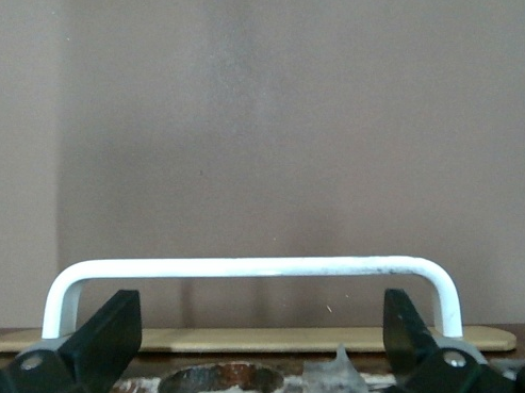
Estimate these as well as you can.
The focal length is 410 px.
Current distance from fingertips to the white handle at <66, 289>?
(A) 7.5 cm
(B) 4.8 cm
(A) 7.5 cm
